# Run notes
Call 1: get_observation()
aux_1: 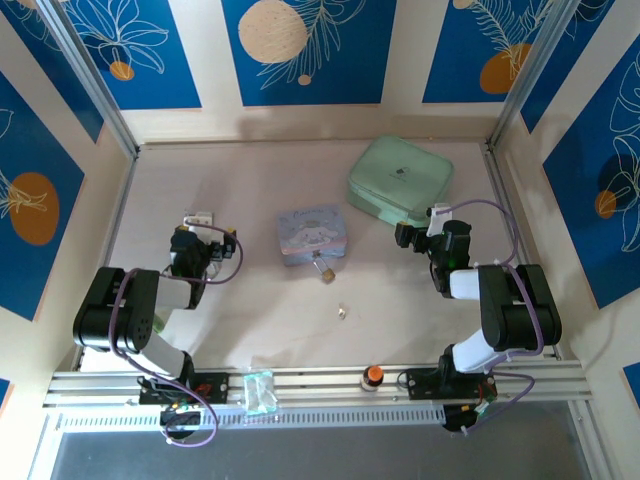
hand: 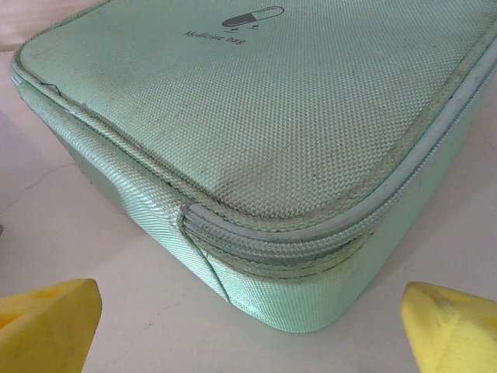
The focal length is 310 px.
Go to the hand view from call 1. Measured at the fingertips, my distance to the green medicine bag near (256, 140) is 5.2 centimeters.
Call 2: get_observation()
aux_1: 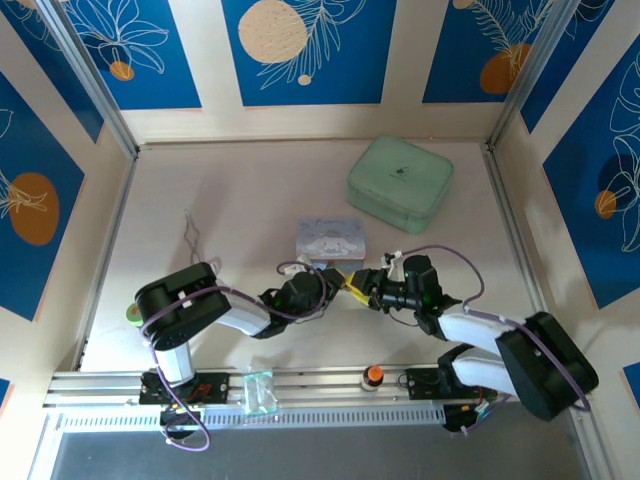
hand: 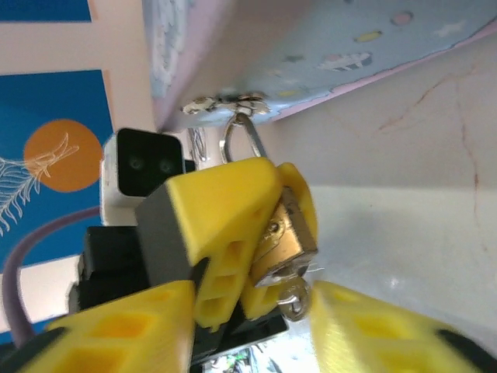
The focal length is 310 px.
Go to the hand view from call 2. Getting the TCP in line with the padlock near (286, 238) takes 1.1 centimeters right and 1.4 centimeters up.
